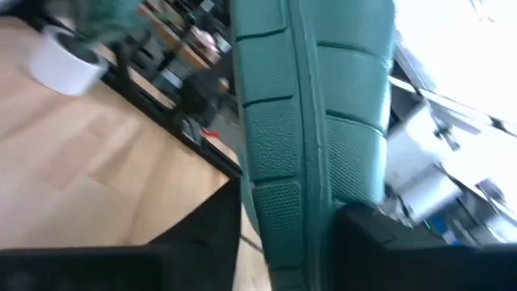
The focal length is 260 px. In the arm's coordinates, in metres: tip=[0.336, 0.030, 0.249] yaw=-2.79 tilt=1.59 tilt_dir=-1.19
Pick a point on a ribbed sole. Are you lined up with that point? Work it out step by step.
Ribbed sole: pixel (311, 121)
Going straight down, the gripper lands: below the picture
Error right in the picture ≈ -0.019 m
Error up in the picture ≈ -0.017 m (as if seen from straight overhead; perspective puts the point's pixel above the landing spot)
Picture right, in the arm's axes = (cos(yaw), sin(yaw)) = (cos(-2.79), sin(-2.79)) = (-0.939, -0.344)
Picture up, in the arm's axes = (-sin(yaw), cos(yaw)) = (0.344, -0.939)
Move = error right × picture right + error up × picture up = -0.019 × (-0.939, -0.344) + (-0.017) × (0.344, -0.939) = (0.012, 0.022) m
New position = tip + move = (0.336, 0.030) + (0.012, 0.022) = (0.348, 0.052) m
Length of the move = √(0.012² + 0.022²) = 0.025 m
Lined up (within 0.02 m)? 0.025 ≥ 0.02, so no
